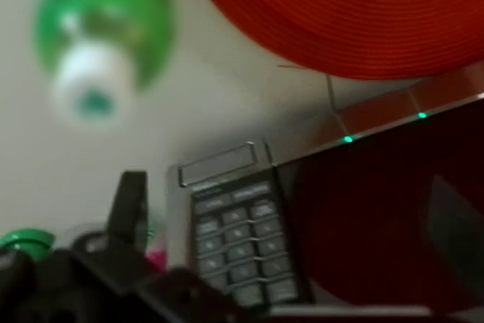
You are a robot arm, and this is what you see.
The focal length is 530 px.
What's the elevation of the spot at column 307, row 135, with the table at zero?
0.043 metres
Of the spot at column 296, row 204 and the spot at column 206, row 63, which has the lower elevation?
the spot at column 206, row 63
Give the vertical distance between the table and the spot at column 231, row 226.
0.116 metres
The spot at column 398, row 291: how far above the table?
0.201 metres
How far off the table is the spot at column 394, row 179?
0.116 metres
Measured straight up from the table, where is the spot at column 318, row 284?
0.183 metres
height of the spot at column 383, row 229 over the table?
0.157 metres
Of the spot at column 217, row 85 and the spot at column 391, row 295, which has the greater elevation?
the spot at column 391, row 295
